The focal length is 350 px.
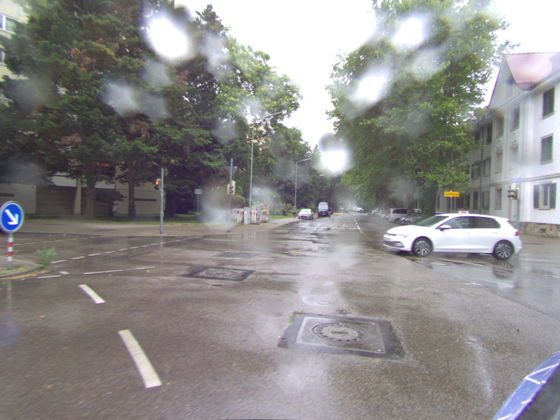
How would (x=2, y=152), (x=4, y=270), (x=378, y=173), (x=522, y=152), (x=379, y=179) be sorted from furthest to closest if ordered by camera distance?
(x=379, y=179) > (x=378, y=173) > (x=522, y=152) > (x=2, y=152) > (x=4, y=270)

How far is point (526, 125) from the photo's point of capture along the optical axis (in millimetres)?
26397

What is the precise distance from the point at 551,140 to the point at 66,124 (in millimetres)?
30613

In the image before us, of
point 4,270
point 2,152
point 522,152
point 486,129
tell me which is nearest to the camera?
point 4,270

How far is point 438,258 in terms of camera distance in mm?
11453

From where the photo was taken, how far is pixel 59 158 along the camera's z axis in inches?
832

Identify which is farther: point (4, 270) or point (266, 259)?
point (266, 259)

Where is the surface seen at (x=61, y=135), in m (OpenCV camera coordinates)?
(-14.39, -4.71, 21.96)

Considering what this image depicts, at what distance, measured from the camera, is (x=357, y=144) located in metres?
44.9

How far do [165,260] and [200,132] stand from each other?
15877mm

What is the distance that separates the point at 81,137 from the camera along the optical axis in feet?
72.9

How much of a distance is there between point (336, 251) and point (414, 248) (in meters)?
2.53

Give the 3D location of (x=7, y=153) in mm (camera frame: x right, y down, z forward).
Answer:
(-20162, -4020, 24419)

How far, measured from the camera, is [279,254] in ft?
35.1

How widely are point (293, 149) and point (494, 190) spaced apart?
18664 millimetres

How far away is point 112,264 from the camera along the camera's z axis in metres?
8.66

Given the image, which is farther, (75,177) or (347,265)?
(75,177)

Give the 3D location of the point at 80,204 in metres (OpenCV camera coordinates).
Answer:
(-20.31, -0.55, 34.13)

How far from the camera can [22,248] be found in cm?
1086

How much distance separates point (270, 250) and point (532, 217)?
22763mm

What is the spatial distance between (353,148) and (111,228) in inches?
1206

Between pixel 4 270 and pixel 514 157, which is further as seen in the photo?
pixel 514 157

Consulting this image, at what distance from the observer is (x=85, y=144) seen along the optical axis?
20283 millimetres
